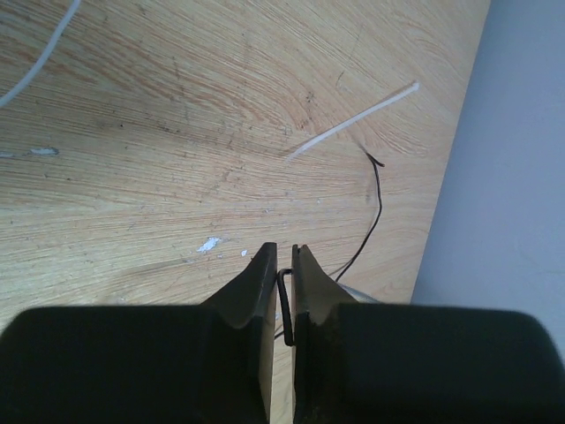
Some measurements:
**Let me know the depth of the spot at pixel [306, 129]. In cm, please. Reply in plain English.**
Roughly 26.6 cm from the viewpoint.

**Is the spot at pixel [297, 45] nearer the camera than the spot at pixel [128, 187] is? Return a boolean.**
false

**Distance between the spot at pixel [128, 187] and the spot at pixel [81, 286] please
In cm, please. Reply in plain English.**
Estimated: 5.1 cm.

**Please tell me the depth of the spot at pixel [140, 256] as seen from the camera. In cm, please. Reply in plain English.**
That's 18.2 cm.

**the depth at the spot at pixel [154, 160]? In cm, please. Reply in plain English.**
Depth: 17.3 cm.

**How far into the scene is the spot at pixel [81, 286], counting from the camera? In cm, please. Reply in plain English.**
It's about 16.1 cm away.

**Find the depth of the spot at pixel [355, 330]. In cm, please. Reply in plain English.**
Around 3.3 cm.

